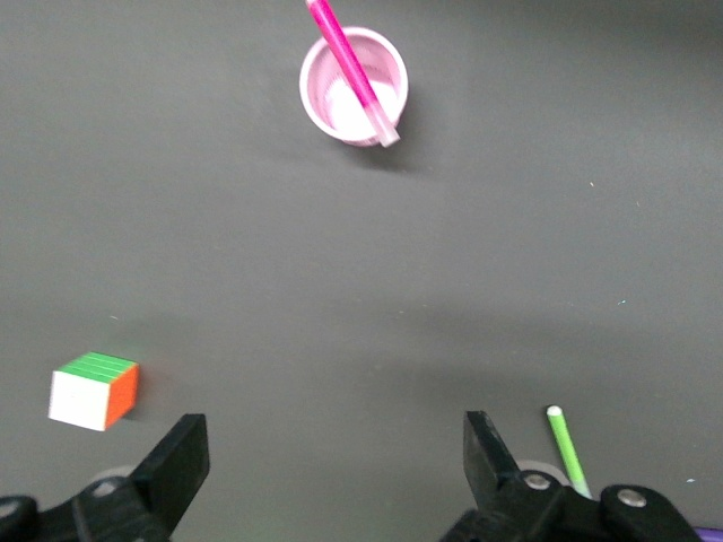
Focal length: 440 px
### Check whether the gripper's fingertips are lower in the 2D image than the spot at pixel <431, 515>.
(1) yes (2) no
(2)

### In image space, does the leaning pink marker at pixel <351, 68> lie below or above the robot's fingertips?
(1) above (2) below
(1)

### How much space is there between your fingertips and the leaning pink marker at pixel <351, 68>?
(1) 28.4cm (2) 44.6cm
(1)

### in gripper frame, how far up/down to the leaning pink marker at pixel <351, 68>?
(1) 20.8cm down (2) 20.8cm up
(2)

